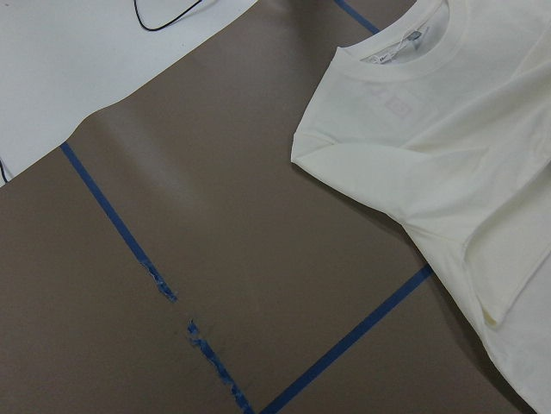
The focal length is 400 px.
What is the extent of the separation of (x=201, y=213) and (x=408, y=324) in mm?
245

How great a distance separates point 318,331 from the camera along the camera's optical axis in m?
0.40

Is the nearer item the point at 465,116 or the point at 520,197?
the point at 520,197

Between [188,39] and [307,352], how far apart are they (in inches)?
21.51

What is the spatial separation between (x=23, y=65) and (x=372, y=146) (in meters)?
0.63

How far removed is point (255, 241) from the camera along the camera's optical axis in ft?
1.42

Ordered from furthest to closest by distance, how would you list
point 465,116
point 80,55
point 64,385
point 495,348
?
1. point 80,55
2. point 465,116
3. point 64,385
4. point 495,348

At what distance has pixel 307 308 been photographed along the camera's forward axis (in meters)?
0.40

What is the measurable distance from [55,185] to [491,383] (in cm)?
51.3

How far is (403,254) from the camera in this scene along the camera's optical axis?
41.1cm

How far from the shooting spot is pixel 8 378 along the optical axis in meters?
0.41

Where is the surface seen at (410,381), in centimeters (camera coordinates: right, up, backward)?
(12.4, -16.0, -37.1)

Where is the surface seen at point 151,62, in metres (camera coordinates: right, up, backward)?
(-0.209, 0.245, -0.669)

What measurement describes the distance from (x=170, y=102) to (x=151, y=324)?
27.1cm

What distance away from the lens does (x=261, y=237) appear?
434 millimetres

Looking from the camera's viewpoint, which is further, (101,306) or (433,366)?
(101,306)

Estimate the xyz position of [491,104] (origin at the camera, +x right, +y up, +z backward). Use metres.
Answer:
(0.245, 0.119, -0.456)

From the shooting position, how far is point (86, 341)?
0.42 m

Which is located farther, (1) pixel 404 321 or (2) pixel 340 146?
(2) pixel 340 146

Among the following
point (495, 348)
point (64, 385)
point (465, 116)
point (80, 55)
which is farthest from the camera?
point (80, 55)

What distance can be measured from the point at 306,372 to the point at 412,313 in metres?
0.12

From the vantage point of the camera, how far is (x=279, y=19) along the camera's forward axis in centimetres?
53.4

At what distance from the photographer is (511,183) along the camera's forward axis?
0.42 meters
